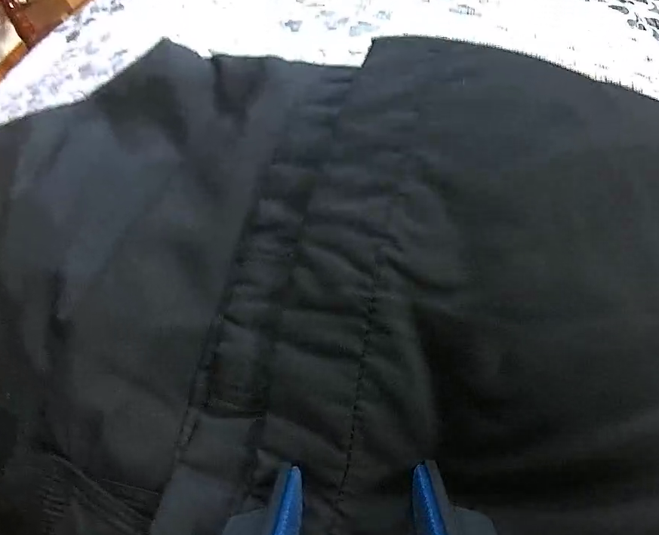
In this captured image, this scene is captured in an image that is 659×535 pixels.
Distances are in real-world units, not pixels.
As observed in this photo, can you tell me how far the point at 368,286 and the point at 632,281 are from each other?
0.231ft

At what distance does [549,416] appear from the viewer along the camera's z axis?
0.098m

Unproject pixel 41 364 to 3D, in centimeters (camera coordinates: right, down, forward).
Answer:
(-10.1, 2.9, 13.6)

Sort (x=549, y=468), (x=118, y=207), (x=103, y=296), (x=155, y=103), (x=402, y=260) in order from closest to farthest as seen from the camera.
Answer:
1. (x=549, y=468)
2. (x=402, y=260)
3. (x=103, y=296)
4. (x=118, y=207)
5. (x=155, y=103)

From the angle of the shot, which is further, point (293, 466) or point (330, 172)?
point (330, 172)

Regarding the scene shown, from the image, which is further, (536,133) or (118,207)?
(118,207)

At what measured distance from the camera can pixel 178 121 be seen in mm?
190

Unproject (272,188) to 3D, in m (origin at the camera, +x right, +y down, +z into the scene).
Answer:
(-0.018, -0.026, 0.147)

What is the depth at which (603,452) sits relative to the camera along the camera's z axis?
91 mm

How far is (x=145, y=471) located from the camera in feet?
0.383

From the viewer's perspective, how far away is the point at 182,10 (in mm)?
393

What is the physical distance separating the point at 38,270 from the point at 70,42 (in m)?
0.450

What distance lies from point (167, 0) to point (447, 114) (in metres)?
0.451

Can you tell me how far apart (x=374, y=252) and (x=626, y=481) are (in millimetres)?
88

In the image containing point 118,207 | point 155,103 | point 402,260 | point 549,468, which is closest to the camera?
point 549,468

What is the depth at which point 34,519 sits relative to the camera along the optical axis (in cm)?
11.6

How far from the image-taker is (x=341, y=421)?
110mm

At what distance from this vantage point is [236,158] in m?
0.162

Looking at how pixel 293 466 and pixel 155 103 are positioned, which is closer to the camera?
pixel 293 466

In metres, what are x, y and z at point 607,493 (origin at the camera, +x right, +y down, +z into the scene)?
(0.069, 0.053, 0.089)

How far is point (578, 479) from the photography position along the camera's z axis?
0.092 metres

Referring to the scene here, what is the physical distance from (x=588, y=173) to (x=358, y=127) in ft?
0.226

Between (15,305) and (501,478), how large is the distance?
17.7cm
